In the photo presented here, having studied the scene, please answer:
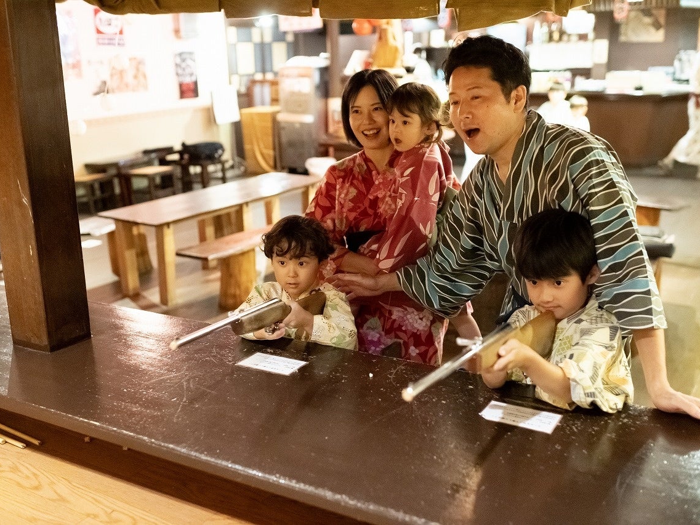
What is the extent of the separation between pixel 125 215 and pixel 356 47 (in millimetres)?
7096

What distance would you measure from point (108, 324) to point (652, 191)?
812 centimetres

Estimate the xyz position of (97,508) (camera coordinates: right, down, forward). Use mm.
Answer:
(-657, 639, 1884)

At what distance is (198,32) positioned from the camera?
35.0ft

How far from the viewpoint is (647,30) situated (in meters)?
12.4

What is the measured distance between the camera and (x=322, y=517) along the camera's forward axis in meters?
1.76

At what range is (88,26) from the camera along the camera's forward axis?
28.4ft

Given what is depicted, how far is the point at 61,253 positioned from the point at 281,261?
65 centimetres

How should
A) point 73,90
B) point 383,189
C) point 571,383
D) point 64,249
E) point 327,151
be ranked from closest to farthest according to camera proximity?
point 571,383 → point 64,249 → point 383,189 → point 73,90 → point 327,151

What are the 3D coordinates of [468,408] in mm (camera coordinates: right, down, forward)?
(277, 341, 1683)

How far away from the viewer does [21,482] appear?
203cm

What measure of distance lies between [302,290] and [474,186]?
2.14 ft

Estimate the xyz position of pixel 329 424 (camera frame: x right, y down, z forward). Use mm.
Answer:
(-46, 365, 1628)

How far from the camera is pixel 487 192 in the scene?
214cm

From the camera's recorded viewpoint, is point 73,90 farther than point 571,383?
Yes

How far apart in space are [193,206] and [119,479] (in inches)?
165

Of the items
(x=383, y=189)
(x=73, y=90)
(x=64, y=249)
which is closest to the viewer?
(x=64, y=249)

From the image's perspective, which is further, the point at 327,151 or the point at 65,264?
the point at 327,151

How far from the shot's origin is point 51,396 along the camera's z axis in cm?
183

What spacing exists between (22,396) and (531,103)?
10.2 metres

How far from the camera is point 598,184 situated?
1783 mm

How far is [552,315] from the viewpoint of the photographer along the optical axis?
5.84ft

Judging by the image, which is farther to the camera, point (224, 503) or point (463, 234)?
point (463, 234)
